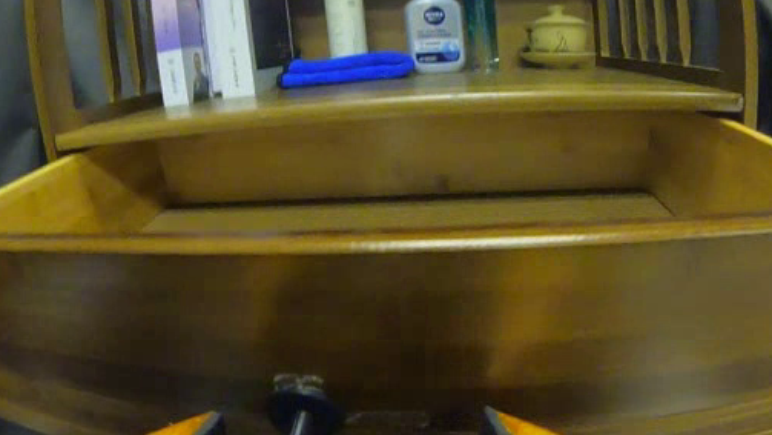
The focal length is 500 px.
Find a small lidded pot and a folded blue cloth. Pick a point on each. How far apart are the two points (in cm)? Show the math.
Small lidded pot: at (557, 36), depth ≈ 49.3 cm
Folded blue cloth: at (347, 69), depth ≈ 48.4 cm
Difference across the image ≈ 24.0 cm
Depth difference = 49.3 − 48.4 = 0.9 cm
Straight-line distance = √(difference across the image² + depth difference²) = √(24.0² + 0.9²) = 24.0 cm
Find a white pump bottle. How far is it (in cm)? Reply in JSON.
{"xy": [344, 0], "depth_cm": 51.1}
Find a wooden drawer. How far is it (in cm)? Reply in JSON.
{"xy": [413, 311], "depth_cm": 13.6}
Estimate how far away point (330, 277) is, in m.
0.135
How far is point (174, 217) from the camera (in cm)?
48.2
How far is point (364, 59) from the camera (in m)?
0.484
